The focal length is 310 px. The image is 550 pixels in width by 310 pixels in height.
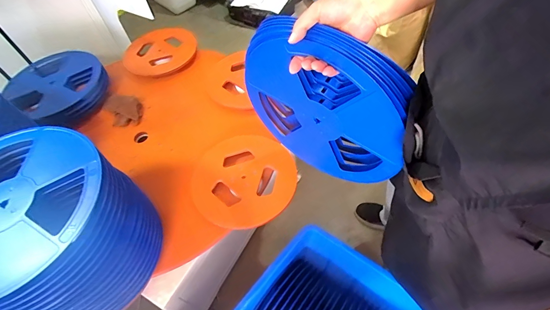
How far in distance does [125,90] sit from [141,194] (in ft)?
1.633

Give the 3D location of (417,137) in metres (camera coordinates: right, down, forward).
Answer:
(0.207, -0.025, 0.448)

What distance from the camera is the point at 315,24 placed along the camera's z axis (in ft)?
1.360

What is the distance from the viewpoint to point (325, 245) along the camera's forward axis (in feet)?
2.886

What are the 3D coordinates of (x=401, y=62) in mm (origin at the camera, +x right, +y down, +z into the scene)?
(660, -481, 1612)

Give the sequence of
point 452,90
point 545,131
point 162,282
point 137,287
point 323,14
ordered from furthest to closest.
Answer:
point 162,282
point 137,287
point 323,14
point 452,90
point 545,131

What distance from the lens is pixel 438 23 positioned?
0.277m

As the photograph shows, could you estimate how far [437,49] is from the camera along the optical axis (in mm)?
288

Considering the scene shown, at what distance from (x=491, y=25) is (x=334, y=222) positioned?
110.9 centimetres

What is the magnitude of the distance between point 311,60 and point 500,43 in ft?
0.771

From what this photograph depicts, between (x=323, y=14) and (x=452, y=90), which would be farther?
(x=323, y=14)

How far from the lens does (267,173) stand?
826 mm

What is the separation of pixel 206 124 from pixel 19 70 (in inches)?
30.83

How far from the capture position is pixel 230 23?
2108 millimetres

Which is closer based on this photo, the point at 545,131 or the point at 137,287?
the point at 545,131

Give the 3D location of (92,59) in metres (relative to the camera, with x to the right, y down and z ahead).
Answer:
(-0.653, -0.341, 1.104)

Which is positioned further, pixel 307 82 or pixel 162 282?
pixel 162 282

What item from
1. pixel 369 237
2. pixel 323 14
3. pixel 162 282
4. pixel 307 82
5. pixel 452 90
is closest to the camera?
pixel 452 90

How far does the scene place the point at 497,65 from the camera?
9.17 inches

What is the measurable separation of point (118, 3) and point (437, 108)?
1.366m

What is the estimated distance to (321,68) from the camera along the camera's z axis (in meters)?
0.426

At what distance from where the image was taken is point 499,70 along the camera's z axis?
0.231 meters

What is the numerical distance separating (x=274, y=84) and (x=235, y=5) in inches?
68.49
